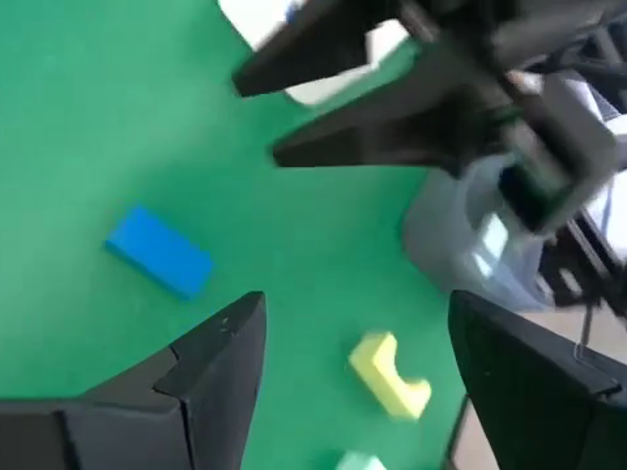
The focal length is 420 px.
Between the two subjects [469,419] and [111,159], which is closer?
[111,159]

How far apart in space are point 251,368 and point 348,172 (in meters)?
0.31

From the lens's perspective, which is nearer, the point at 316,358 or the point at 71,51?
the point at 71,51

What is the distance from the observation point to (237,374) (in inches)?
3.16

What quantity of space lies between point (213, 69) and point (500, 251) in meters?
0.34

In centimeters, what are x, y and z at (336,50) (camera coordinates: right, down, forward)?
(1.1, -8.6, 19.6)

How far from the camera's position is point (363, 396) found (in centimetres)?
33.5

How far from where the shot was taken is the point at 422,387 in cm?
33.2

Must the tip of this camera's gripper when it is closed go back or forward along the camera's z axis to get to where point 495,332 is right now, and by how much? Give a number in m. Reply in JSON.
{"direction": "back", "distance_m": 0.029}

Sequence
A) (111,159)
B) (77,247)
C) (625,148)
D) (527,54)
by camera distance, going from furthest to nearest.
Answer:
(111,159) > (77,247) > (527,54) > (625,148)

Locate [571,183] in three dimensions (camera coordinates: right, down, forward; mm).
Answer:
(85, -17, 138)

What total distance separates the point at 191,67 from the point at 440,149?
220 millimetres

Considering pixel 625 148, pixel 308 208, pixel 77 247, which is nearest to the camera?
pixel 625 148

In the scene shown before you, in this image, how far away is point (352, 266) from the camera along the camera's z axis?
363 mm

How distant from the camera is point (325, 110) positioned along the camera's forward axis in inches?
15.35

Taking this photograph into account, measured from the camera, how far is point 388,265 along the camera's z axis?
38.8cm

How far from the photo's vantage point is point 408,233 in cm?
39.8

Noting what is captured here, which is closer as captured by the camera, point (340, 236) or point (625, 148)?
point (625, 148)

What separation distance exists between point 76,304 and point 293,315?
0.472 ft

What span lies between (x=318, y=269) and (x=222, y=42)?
19.7 cm

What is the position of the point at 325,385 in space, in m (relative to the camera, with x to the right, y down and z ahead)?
(0.010, 0.114, 0.318)

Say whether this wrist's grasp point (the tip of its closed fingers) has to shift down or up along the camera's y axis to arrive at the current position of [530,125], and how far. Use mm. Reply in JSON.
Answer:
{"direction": "up", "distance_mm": 58}

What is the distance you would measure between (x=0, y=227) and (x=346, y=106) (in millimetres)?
195

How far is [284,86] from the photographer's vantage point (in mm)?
198

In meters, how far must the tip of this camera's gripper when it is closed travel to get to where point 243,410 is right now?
0.04

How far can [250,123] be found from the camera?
0.34 m

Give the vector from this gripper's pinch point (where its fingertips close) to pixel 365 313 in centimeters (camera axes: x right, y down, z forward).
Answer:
(3.2, 4.7, 24.8)
